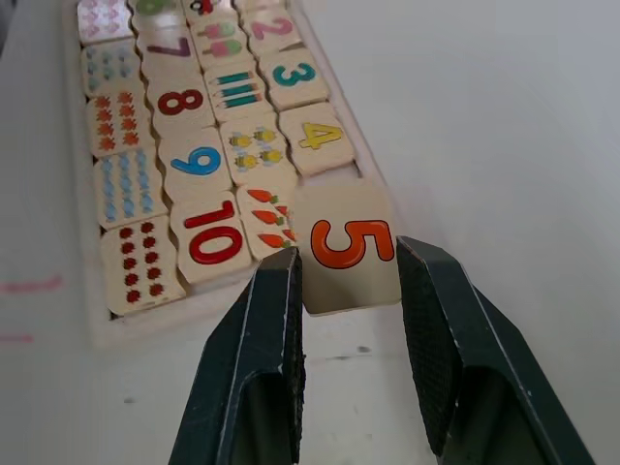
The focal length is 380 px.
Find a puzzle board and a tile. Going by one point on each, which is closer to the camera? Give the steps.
Puzzle board: at (207, 121), depth ≈ 17.7 cm
Tile: at (139, 252), depth ≈ 15.0 cm
Depths: 15.0 < 17.7
Answer: tile
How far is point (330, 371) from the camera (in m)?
0.137
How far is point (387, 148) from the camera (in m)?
0.178
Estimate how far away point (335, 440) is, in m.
0.128
